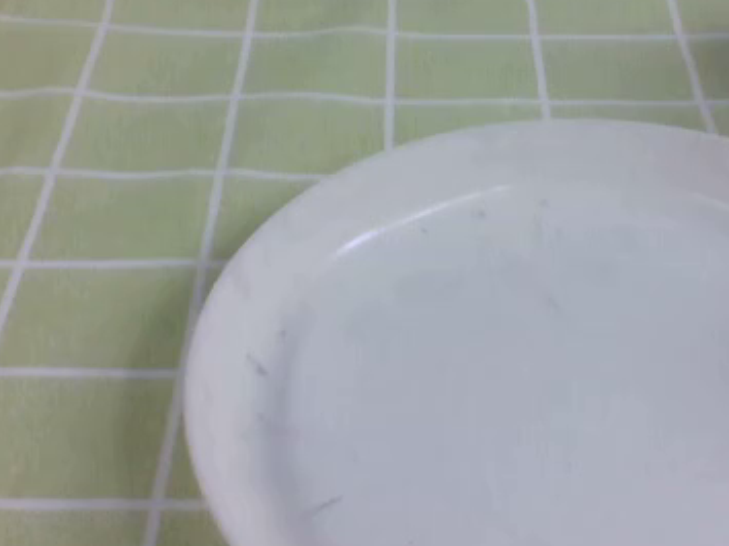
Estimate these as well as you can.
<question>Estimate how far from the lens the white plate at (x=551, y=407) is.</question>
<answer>286 mm</answer>
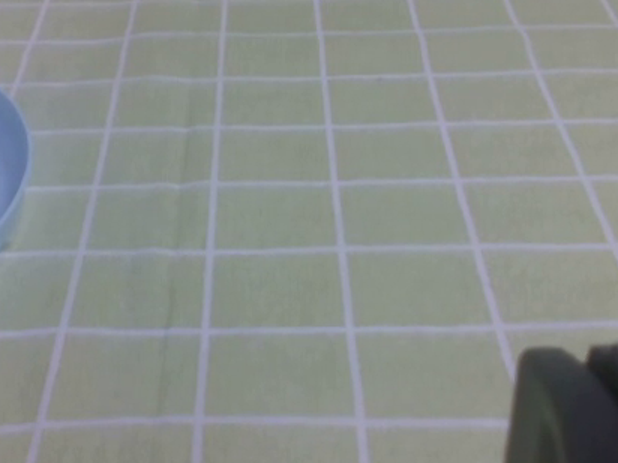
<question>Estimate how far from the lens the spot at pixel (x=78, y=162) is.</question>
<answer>347 mm</answer>
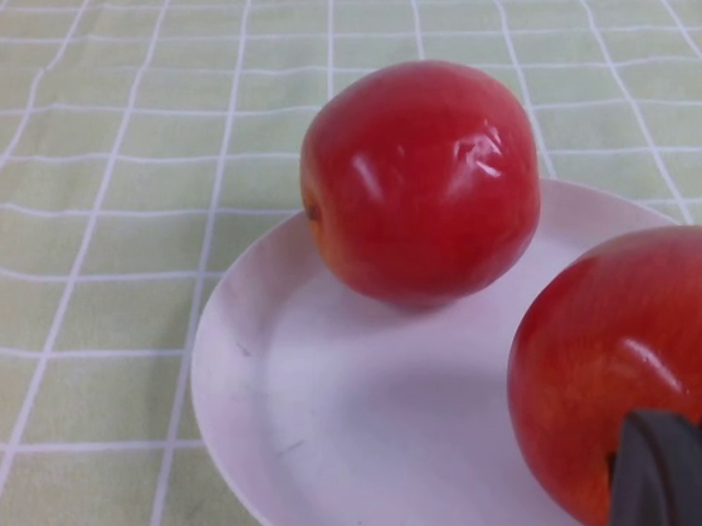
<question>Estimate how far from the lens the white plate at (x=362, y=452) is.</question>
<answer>258 mm</answer>
